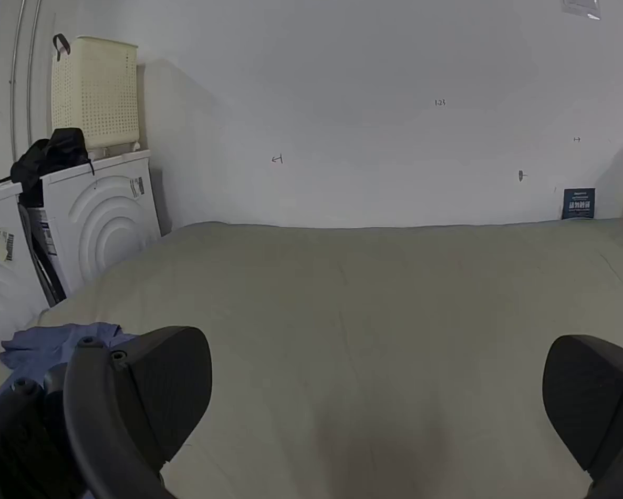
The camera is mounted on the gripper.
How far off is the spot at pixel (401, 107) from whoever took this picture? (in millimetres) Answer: 947 millimetres
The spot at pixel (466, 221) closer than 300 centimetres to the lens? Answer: yes
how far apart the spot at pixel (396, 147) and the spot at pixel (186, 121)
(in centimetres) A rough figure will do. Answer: 92 centimetres
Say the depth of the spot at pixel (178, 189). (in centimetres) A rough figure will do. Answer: 133 centimetres
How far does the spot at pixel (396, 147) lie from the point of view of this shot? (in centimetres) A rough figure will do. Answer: 101 centimetres
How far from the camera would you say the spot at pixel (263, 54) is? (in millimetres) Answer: 991 millimetres
